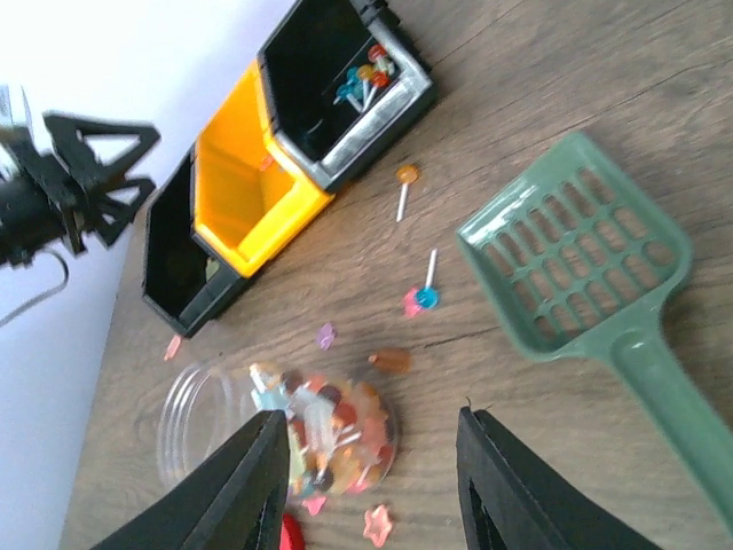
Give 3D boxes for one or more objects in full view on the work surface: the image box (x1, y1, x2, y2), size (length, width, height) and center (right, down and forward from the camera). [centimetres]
- pink star candy: [362, 417, 388, 456], [1.9, 0.4, 3.5], [1.2, 9.8, 27.1] cm

